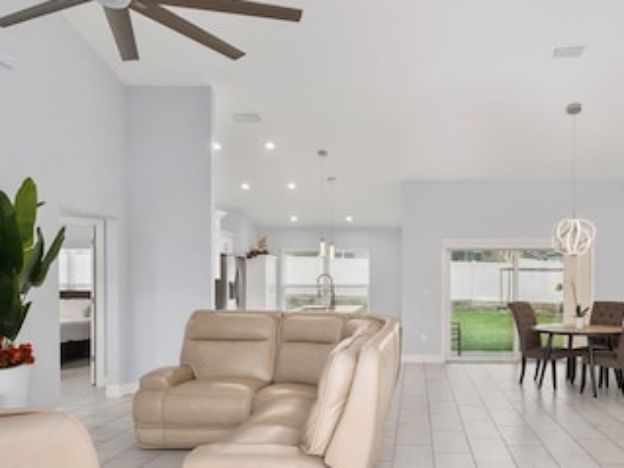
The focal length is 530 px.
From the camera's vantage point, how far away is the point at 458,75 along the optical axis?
5880 mm

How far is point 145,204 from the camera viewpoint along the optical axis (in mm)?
6592

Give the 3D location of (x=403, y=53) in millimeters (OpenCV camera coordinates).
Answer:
(1001, -1856, 5610)

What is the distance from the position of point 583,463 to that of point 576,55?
13.3 feet

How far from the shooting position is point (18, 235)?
4204 millimetres

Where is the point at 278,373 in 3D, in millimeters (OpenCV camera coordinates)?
(-251, 1192, 4535)

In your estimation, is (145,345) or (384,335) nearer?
(384,335)

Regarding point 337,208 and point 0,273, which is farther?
point 337,208

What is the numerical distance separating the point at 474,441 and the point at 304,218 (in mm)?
8066

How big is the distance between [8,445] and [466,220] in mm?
7926

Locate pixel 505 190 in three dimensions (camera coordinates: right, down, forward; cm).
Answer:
(317, -70, 826)

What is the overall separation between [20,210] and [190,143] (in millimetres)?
2396

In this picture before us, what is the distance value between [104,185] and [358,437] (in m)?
4.86

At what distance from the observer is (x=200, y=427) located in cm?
401

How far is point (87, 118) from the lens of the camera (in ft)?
19.8

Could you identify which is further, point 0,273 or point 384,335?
point 0,273

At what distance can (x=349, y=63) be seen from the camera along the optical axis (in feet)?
19.2

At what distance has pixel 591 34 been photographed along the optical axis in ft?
16.3

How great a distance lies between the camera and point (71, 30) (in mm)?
5776

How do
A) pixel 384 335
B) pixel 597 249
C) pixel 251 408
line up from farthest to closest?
pixel 597 249
pixel 251 408
pixel 384 335

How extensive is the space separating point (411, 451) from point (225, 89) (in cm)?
459

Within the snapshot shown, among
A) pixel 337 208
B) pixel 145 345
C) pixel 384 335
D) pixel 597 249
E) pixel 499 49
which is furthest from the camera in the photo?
pixel 337 208

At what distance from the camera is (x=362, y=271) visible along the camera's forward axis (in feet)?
40.4
